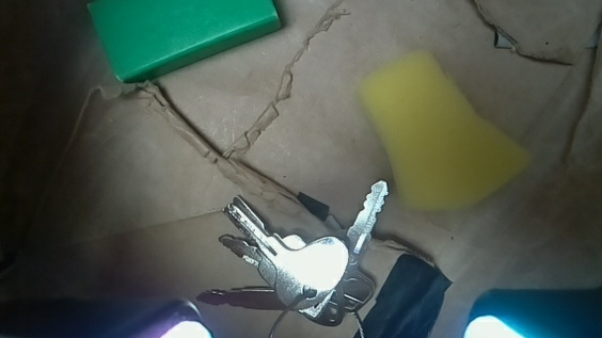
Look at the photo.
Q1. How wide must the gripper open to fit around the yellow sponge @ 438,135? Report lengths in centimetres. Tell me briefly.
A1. Looks like 3.3 cm.

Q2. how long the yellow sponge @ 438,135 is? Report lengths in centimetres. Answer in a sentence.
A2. It comes to about 5.5 cm.

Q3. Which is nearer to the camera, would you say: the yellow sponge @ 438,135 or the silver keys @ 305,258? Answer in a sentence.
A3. That would be the yellow sponge.

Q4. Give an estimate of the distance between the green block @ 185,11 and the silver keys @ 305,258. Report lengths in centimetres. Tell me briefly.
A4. approx 9.7 cm

